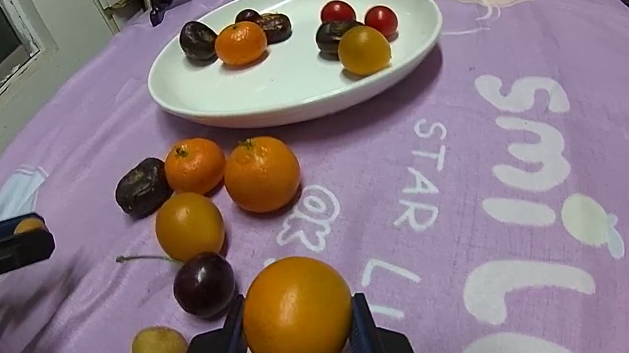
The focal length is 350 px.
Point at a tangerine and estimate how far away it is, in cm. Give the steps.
Location: (264, 170)
Edges: (262, 136), (262, 212)
Apparent span = 212 - 136 = 76 px
Physical span ≈ 3.9 cm
Depth = focal length × physical span / apparent span = 350 × 3.9 / 76 = 18.0 cm
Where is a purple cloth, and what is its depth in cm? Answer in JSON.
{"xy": [544, 208], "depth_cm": 14.9}
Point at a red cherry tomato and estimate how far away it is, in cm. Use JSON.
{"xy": [380, 16], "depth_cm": 24.5}
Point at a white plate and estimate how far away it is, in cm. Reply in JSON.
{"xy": [295, 85], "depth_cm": 24.8}
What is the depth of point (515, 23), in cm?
25.8
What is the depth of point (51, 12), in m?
0.928
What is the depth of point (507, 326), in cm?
12.3
